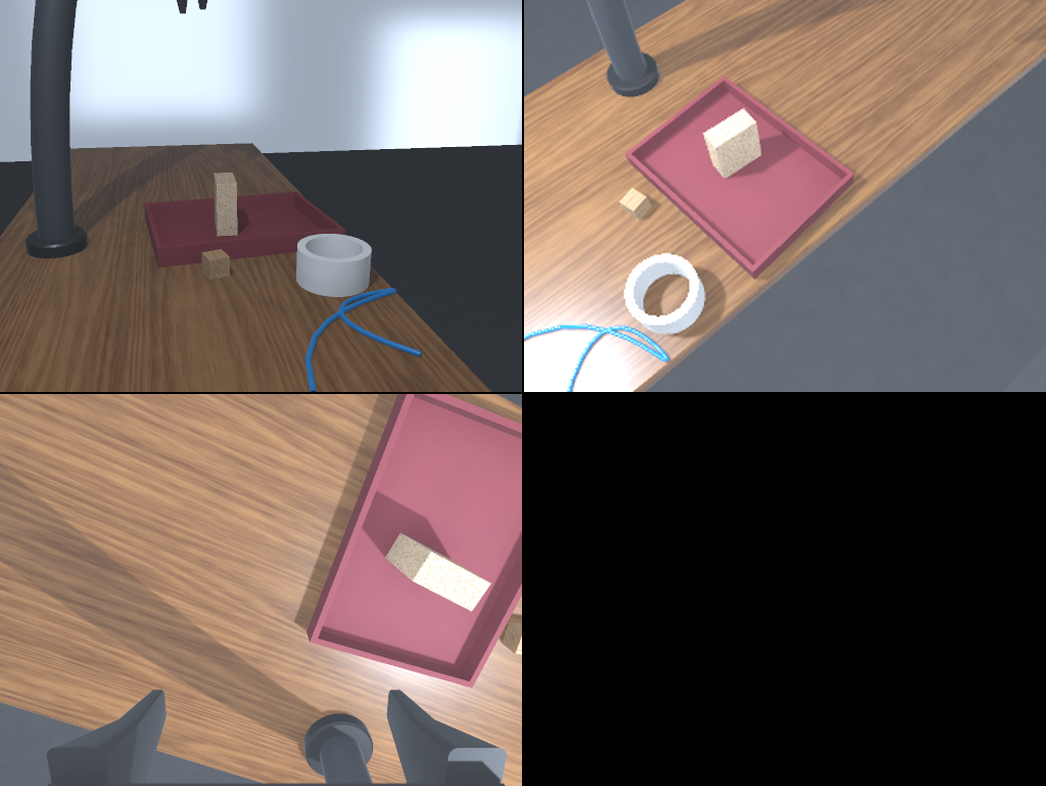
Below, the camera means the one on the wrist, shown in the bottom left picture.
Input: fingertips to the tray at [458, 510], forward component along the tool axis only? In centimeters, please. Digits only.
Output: 36.8
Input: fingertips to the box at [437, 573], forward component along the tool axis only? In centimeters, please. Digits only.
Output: 27.7
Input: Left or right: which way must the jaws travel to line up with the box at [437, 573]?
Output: right
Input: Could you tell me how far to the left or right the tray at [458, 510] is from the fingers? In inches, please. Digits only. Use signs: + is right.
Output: +8.0
